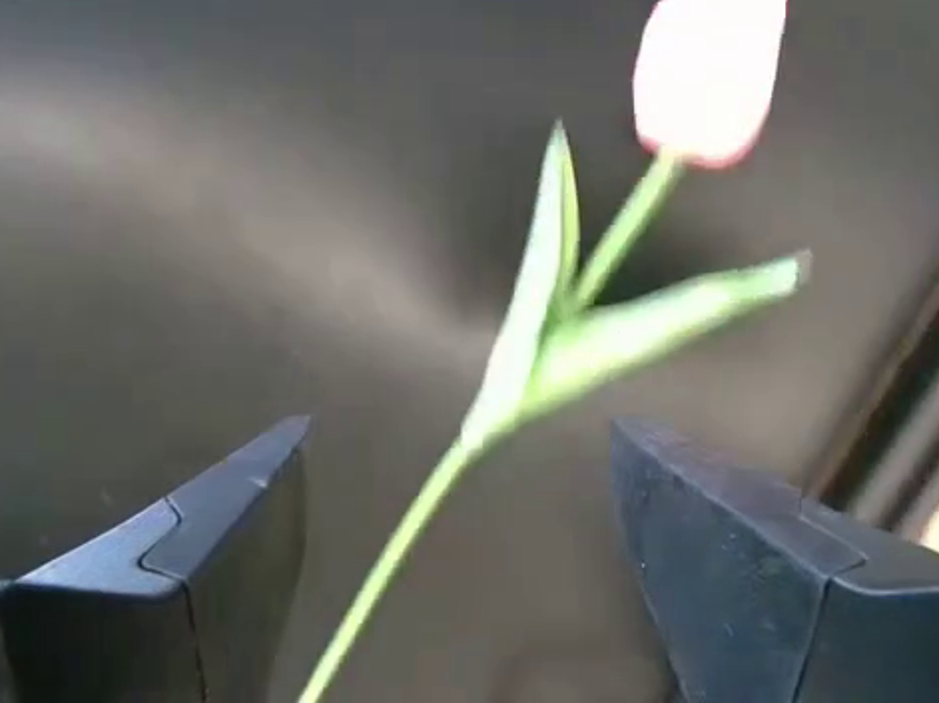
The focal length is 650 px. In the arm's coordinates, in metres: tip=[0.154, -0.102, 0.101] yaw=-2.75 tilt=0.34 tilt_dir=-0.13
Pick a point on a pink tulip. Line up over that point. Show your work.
Pink tulip: at (704, 78)
Where the gripper would land: (545, 336)
Gap right in the picture ≈ 0.040 m
Gap up in the picture ≈ 0.073 m
Picture right, in the arm's axes = (cos(yaw), sin(yaw)) = (cos(-2.75), sin(-2.75)) = (-0.924, -0.382)
Picture up, in the arm's axes = (-sin(yaw), cos(yaw)) = (0.382, -0.924)
Move = gap right × picture right + gap up × picture up = 0.040 × (-0.924, -0.382) + 0.073 × (0.382, -0.924) = (-0.009, -0.083) m
Goal = tip + move = (0.154, -0.102) + (-0.009, -0.083) = (0.145, -0.185) m
Length of the move = √((-0.009)² + (-0.083)²) = 0.083 m
Lined up before moving (within 0.02 m)? 0.083 ≥ 0.02, so no
